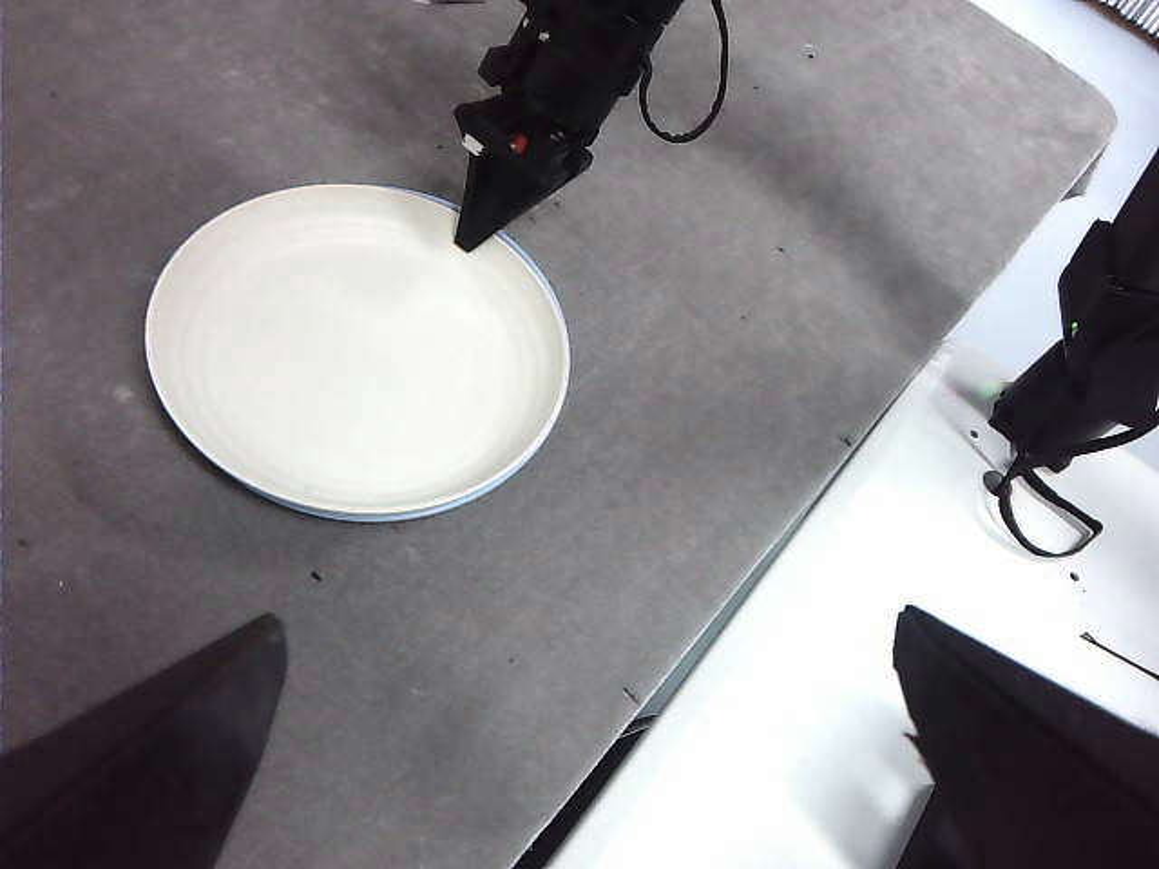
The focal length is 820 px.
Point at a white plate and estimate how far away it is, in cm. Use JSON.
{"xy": [368, 370], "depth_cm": 44.5}
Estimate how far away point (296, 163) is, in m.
0.52
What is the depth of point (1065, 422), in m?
0.50
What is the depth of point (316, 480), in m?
0.40
